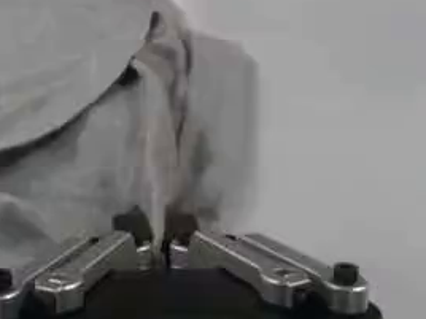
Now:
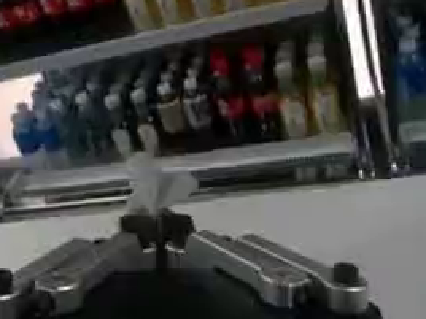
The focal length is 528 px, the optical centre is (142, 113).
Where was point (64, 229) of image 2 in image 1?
out of view
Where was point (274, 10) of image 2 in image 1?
out of view
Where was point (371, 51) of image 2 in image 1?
out of view
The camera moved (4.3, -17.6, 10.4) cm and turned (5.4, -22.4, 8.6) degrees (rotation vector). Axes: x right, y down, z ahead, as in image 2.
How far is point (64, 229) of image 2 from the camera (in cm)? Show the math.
In image 1: out of view, so can't triangulate
Depth ≈ 48.8 cm
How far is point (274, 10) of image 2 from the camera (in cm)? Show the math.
In image 1: out of view, so can't triangulate
Depth ≈ 109.1 cm
